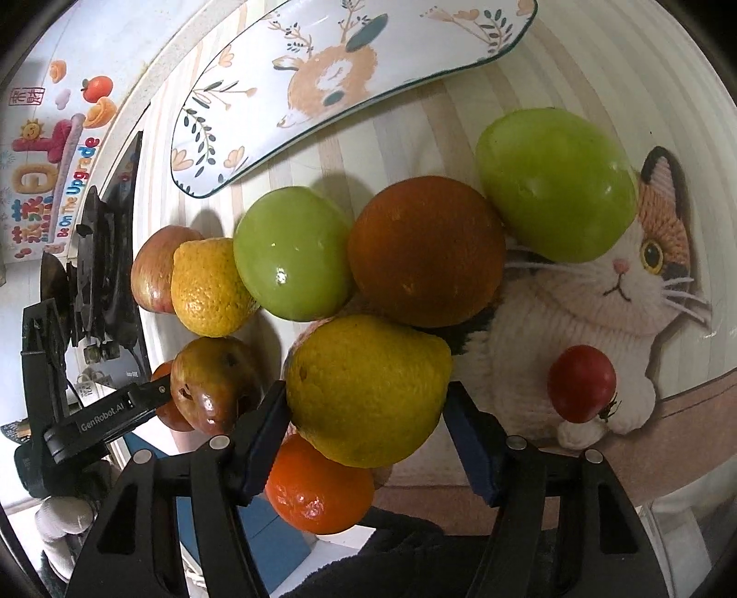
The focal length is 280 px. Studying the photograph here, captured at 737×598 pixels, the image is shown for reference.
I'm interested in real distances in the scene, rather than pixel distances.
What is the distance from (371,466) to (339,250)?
84 millimetres

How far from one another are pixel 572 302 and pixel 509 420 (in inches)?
2.43

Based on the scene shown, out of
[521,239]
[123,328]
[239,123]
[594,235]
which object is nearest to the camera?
[594,235]

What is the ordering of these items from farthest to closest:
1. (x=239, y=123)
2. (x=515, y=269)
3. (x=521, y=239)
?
(x=239, y=123) → (x=515, y=269) → (x=521, y=239)

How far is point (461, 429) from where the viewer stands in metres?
0.086

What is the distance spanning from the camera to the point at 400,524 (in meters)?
0.149

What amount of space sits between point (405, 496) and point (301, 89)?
259mm

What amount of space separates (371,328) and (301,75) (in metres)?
0.168

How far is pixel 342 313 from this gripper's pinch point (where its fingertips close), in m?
0.042

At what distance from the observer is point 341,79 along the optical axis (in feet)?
0.400

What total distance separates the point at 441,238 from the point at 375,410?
56mm

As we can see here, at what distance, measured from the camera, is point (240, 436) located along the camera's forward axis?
7.4 centimetres

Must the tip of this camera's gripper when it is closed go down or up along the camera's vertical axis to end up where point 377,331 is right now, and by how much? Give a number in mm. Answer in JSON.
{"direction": "up", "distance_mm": 30}

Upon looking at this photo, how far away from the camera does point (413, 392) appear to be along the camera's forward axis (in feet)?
0.292

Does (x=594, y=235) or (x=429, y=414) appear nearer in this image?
(x=594, y=235)

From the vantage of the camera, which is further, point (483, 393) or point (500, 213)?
point (483, 393)

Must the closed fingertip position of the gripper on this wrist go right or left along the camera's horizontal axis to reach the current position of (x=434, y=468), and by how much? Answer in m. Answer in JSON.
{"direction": "right", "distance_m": 0.036}

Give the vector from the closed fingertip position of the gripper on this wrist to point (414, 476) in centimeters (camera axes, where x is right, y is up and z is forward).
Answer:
(2.6, -5.7, 1.2)

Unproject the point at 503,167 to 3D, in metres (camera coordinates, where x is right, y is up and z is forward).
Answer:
(0.041, 0.044, 0.070)

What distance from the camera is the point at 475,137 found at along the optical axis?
0.107 meters

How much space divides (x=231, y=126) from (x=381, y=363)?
201mm

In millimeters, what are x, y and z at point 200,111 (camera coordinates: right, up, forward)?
(-142, 173, 166)

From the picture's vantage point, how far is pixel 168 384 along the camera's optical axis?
0.159 metres

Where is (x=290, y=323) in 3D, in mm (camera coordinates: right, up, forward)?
(-45, -6, 164)

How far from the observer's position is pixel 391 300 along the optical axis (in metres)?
0.088

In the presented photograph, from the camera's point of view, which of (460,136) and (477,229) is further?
(460,136)

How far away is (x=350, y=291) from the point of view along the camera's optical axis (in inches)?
4.59
